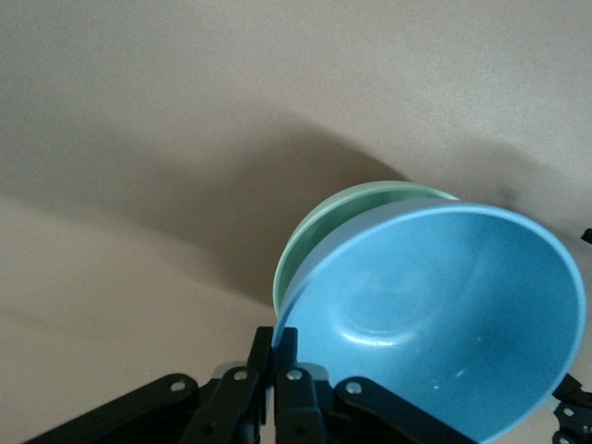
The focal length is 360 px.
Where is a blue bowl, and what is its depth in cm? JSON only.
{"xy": [447, 301], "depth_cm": 18.9}
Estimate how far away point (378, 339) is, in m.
0.201
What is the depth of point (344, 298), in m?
0.190
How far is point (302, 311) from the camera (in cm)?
18.1
